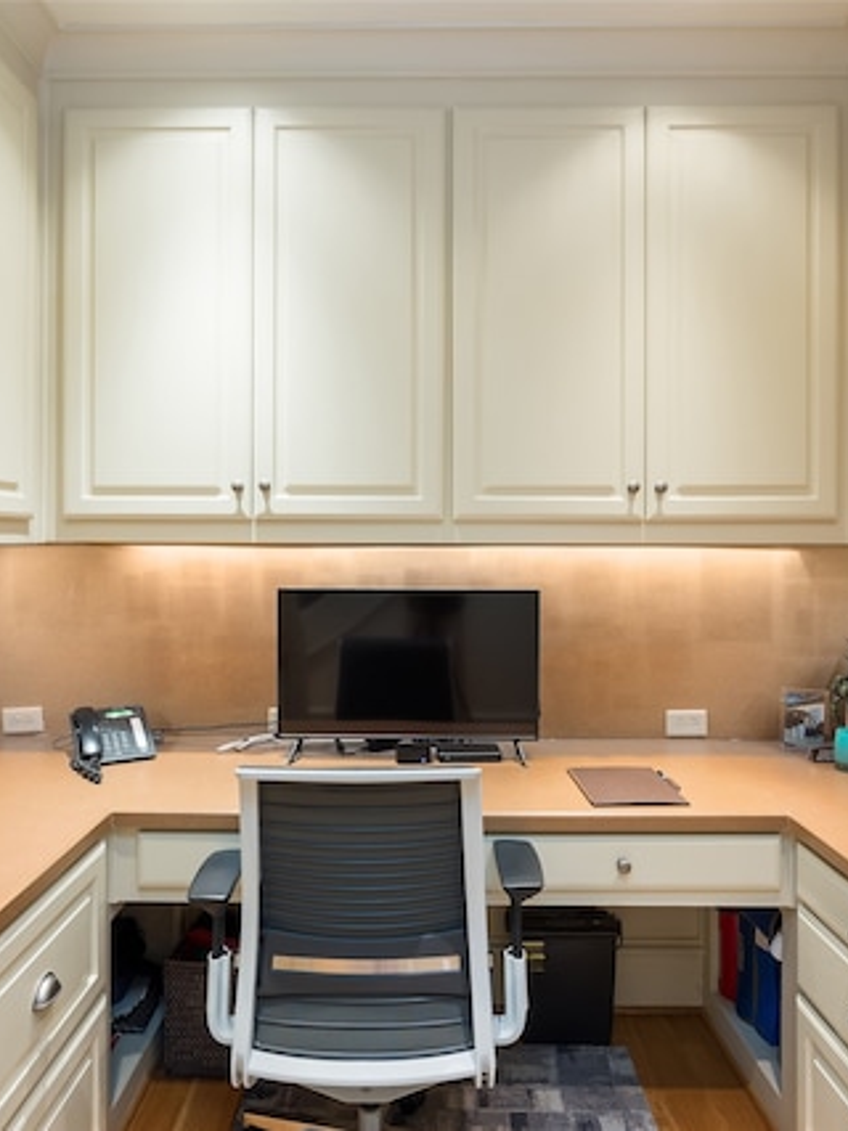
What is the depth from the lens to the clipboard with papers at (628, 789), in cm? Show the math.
Opposite edges: (576, 786), (679, 786)
Real span across the line of sight ≈ 24.9 cm
Span in pixels = 679 - 576 = 103 px
Focal length ≈ 770 px
Depth = focal length * real span / span in pixels = 770 * 24.9 / 103 = 186.1 cm
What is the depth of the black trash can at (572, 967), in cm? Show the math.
Opposite edges: (572, 907), (572, 1045)
Real span across the line of sight ≈ 39.9 cm
Span in pixels = 1045 - 907 = 138 px
Depth = focal length * real span / span in pixels = 770 * 39.9 / 138 = 222.6 cm
